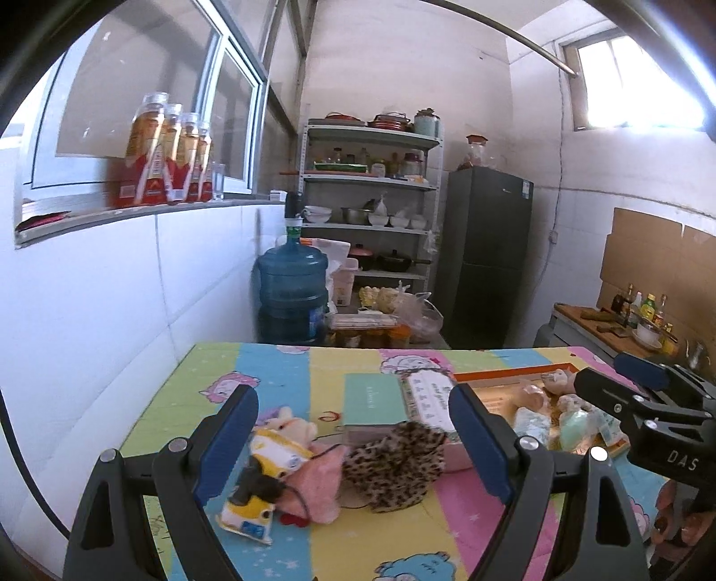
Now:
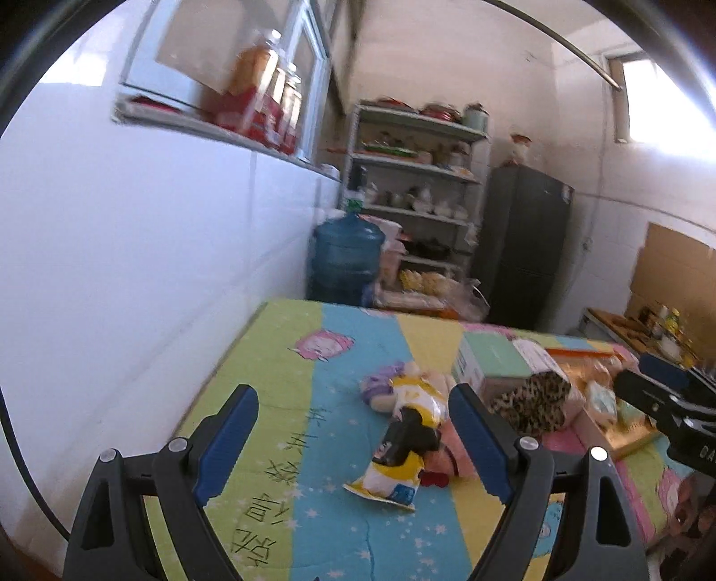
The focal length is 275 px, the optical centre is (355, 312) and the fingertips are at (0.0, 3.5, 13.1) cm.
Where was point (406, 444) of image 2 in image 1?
[248, 489]
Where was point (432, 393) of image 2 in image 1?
[283, 443]
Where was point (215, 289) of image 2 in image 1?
[134, 346]
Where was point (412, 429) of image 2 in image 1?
[254, 476]
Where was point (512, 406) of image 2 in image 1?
[374, 456]
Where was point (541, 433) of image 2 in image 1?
[418, 482]
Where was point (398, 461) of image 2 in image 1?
[242, 502]
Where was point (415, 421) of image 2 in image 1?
[256, 469]
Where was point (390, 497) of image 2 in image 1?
[242, 530]
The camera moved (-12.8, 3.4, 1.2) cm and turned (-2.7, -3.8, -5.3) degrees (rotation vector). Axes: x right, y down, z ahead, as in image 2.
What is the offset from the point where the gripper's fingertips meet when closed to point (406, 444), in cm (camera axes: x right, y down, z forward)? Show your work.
Match in image 1: (248, 489)
Lens distortion: too large to triangulate
Depth ≈ 18.2 cm
Right of the camera ≈ 3.7 cm
Down from the camera ≈ 9.7 cm
Offset = (right, down, depth) − fingertips = (3.7, 9.7, 18.2) − (0.0, 3.5, 13.1) = (3.7, 6.2, 5.1) cm
Would closing now pinch that exact spot? no
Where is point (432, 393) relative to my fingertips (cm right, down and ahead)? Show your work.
Match in image 1: (283, 443)
Lens distortion: too large to triangulate
Depth ≈ 21.4 cm
Right of the camera ≈ 6.4 cm
Down from the camera ≈ 6.7 cm
Offset = (right, down, depth) − fingertips = (6.4, 6.7, 21.4) − (0.0, 3.5, 13.1) = (6.4, 3.2, 8.3) cm
Would closing now pinch that exact spot? no
